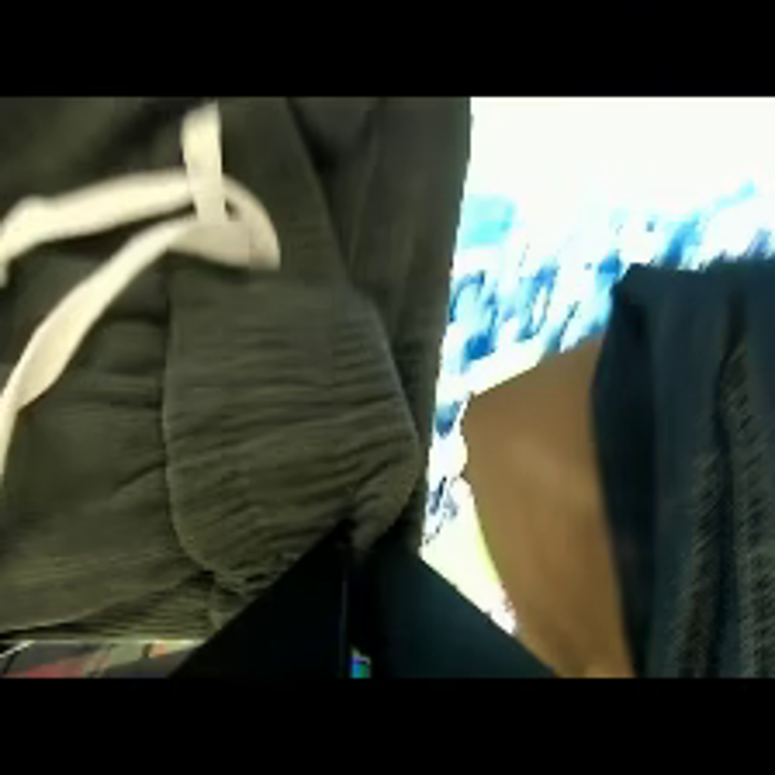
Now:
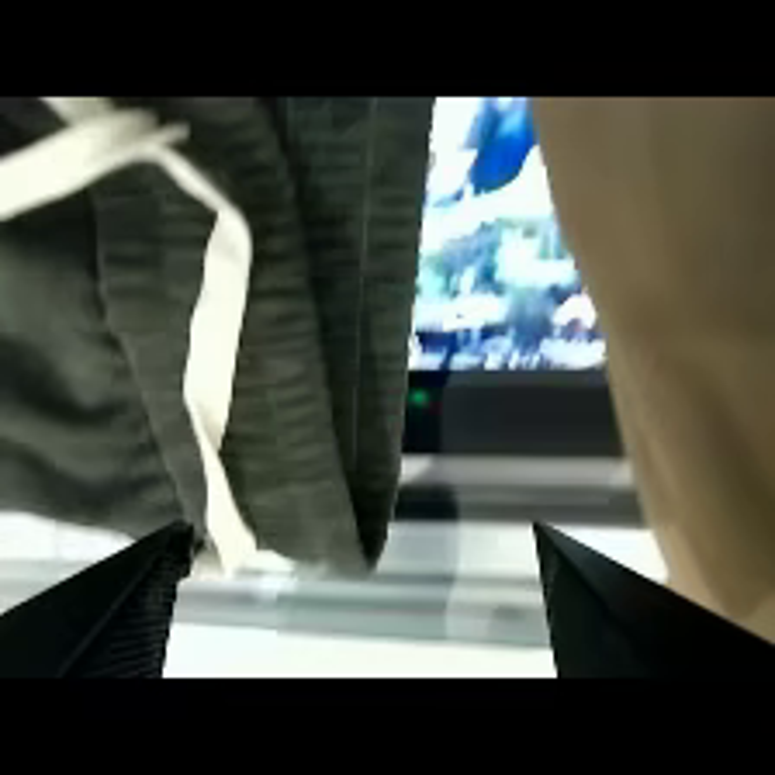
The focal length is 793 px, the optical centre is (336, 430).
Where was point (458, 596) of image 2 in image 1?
out of view
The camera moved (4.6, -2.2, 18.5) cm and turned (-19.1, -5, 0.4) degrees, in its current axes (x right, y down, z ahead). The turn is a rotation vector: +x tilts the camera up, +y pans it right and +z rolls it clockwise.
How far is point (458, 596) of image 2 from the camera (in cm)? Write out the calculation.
Same point in image 1: out of view, so can't triangulate
Depth by eye ≈ 32.9 cm
